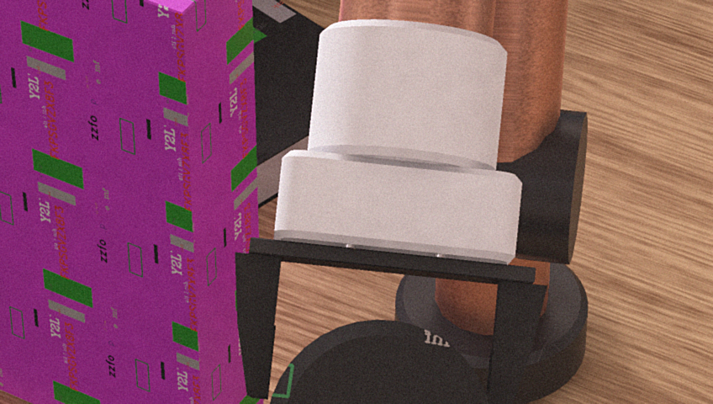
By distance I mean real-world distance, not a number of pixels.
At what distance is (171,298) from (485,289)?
173 millimetres

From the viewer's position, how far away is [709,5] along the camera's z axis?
1.832m

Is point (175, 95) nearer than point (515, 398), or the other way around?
point (175, 95)

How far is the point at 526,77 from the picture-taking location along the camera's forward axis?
1.469 metres

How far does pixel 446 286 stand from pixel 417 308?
0.088 feet

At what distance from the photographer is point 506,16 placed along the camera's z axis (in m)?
1.451

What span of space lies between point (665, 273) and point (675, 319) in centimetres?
3.7

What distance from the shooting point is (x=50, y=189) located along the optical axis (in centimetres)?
145.9

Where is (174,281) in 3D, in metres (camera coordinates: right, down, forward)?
(-0.087, 0.038, 1.450)

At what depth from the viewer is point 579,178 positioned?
5.005 ft

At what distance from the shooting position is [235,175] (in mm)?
1441

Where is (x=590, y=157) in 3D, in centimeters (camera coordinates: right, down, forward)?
(13.3, -2.5, 172.1)

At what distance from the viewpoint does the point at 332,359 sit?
3.550ft

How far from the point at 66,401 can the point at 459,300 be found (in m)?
0.208

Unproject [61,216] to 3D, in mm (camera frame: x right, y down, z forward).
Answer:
(-142, 7, 1467)

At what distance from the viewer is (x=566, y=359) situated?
1562 mm

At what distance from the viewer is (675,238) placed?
1668 millimetres

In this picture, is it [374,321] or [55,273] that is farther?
[55,273]

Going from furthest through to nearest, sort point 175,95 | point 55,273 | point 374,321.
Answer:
point 55,273
point 175,95
point 374,321

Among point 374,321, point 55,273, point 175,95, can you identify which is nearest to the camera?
point 374,321

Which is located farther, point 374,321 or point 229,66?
point 229,66

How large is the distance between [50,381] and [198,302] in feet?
0.436

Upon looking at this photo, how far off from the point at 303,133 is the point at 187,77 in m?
0.328
